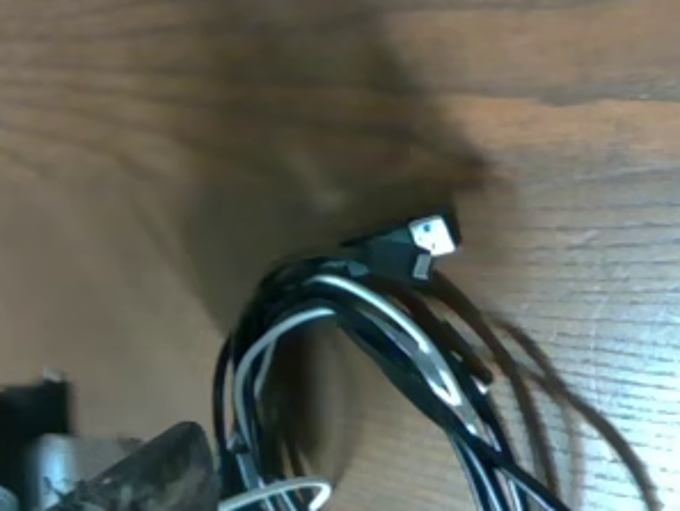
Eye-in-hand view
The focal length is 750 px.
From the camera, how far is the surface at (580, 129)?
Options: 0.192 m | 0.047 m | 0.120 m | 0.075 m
0.192 m

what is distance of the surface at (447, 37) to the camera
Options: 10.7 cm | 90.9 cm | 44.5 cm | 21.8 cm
21.8 cm

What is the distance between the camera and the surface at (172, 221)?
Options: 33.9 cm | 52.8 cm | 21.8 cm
33.9 cm

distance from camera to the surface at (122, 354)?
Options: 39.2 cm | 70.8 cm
39.2 cm

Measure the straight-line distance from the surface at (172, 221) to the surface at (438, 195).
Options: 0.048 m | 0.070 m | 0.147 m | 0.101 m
0.147 m

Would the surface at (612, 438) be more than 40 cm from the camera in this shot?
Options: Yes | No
No

